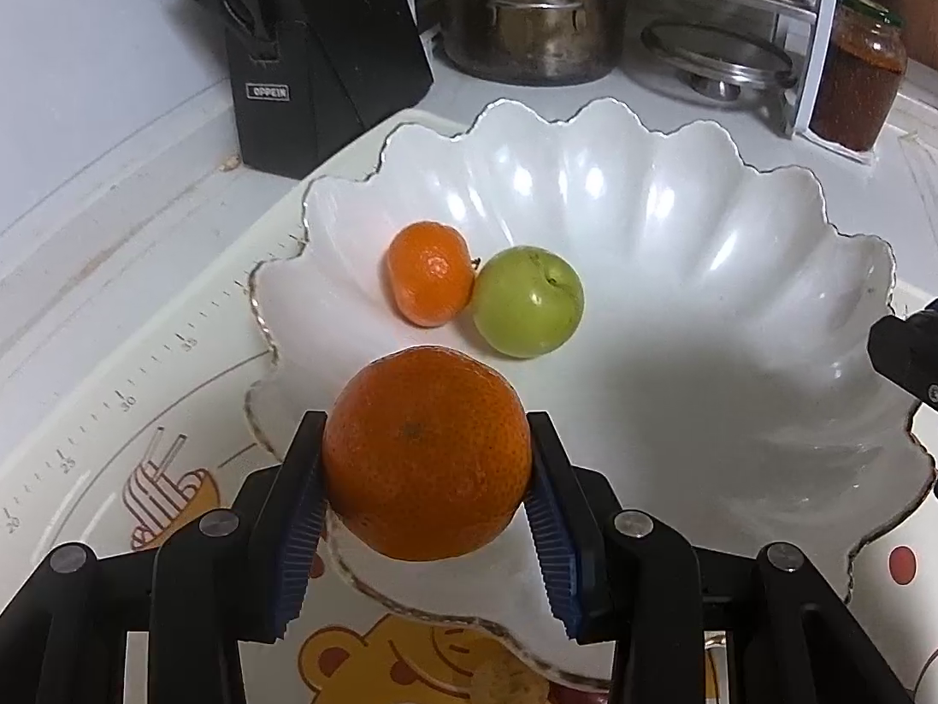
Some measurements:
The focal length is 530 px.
Q: After a left-right flip of the picture, where would the green fruit at pixel x=527, y=294 sit relative to the black knife block at pixel x=347, y=59: right or left?
A: left
Q: If this photo were turned upside down, would the green fruit at pixel x=527, y=294 show up to the right or left of the black knife block at pixel x=347, y=59?
A: left
Q: If the screen darkens row by row starting at the top, which of the black knife block at pixel x=347, y=59 or the green fruit at pixel x=527, y=294 goes dark first?
A: the black knife block
